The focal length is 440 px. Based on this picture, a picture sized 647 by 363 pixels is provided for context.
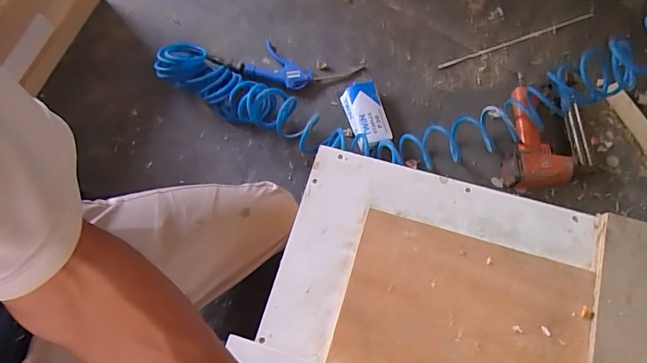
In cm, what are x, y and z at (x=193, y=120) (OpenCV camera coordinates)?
(-25.4, -11.9, 86.4)

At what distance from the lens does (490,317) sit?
0.509m

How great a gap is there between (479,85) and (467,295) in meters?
0.479

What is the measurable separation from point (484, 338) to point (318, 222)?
0.236 meters

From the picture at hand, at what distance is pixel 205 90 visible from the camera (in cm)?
84.2

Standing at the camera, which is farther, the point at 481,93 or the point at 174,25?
the point at 174,25

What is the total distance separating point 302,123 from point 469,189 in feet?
1.224

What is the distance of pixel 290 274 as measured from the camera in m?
0.542

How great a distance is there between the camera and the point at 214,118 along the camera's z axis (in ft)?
2.845

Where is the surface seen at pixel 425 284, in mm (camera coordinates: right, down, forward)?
(120, 122, 524)

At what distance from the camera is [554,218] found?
55.4 centimetres

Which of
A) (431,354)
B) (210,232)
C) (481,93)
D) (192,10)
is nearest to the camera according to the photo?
(431,354)

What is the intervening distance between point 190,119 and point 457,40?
0.554 meters

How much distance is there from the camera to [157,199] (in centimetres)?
59.8

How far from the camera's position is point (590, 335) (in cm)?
49.4

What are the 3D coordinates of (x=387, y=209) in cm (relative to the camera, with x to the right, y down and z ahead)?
(8.1, 3.5, 56.1)

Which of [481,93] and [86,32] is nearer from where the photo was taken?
[481,93]

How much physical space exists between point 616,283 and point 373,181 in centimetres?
30.1

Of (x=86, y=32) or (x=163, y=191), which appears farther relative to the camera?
(x=86, y=32)

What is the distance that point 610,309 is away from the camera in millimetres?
496

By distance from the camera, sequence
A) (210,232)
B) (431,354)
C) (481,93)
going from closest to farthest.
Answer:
(431,354), (210,232), (481,93)

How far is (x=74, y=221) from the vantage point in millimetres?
270

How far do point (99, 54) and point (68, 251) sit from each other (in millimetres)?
817
